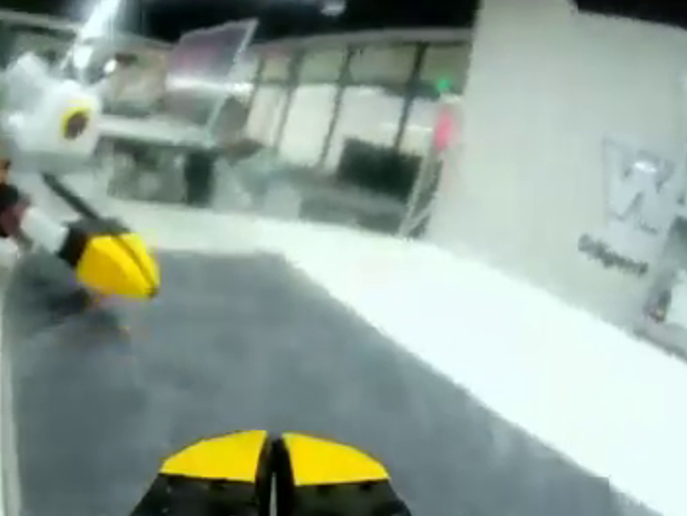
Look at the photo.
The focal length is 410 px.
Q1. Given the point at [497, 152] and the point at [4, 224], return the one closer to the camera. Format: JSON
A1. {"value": "point at [4, 224]"}

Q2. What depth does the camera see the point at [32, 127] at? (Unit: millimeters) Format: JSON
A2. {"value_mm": 209}

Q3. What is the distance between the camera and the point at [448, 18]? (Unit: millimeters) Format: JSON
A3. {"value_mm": 3343}

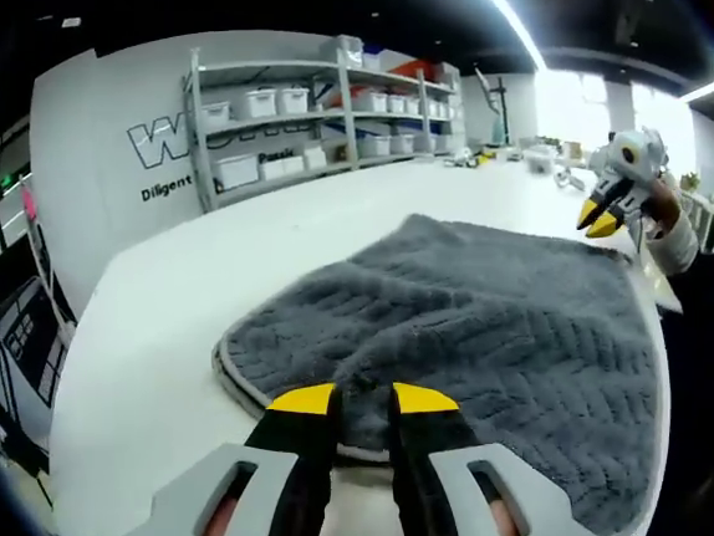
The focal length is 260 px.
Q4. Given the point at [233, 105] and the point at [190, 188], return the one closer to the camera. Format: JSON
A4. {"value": "point at [233, 105]"}

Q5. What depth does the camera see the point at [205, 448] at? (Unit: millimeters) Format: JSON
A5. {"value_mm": 117}

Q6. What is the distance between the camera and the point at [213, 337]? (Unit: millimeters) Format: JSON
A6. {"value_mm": 219}

